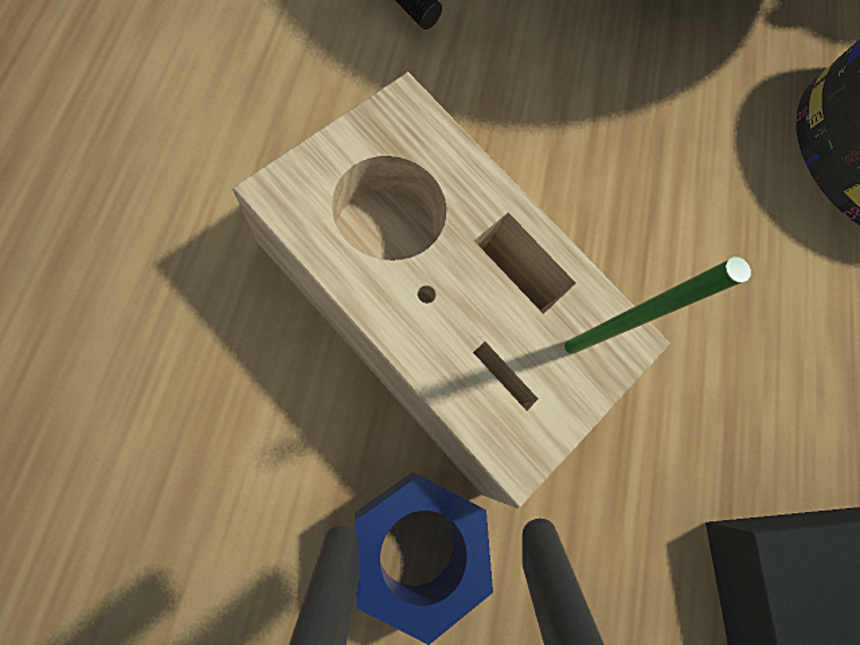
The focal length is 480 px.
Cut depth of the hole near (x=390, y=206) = 0.8 inches
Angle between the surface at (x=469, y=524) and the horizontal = 0°
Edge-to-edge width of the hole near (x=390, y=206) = 1.3 inches
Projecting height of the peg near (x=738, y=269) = 2.5 inches
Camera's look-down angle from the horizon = 73°
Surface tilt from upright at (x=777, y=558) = 90°
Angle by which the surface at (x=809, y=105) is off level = 85°
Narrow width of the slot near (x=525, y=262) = 0.6 inches
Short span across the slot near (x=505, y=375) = 0.2 inches
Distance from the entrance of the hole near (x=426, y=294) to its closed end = 0.3 inches
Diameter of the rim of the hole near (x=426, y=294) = 0.2 inches
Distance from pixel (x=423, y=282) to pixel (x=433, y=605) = 3.5 inches
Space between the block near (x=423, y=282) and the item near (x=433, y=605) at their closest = 0.2 inches
